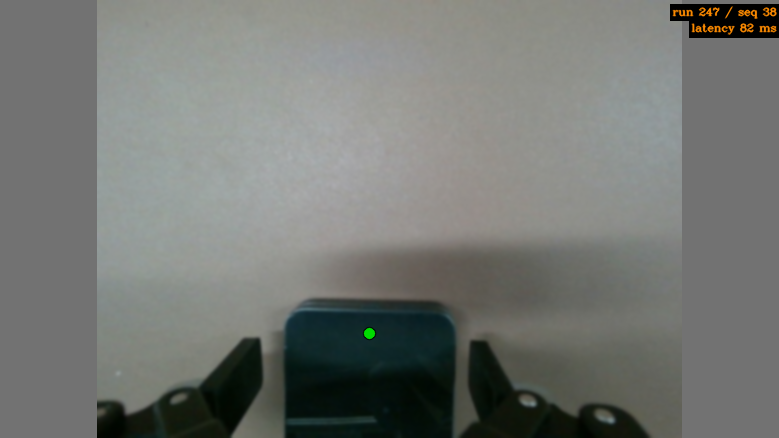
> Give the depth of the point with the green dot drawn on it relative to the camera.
The camera is separated from the point with the green dot drawn on it by 15cm.
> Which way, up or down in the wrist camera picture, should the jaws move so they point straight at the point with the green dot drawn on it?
Pointing the TCP at the point with the green dot drawn on it means moving it in the image up.
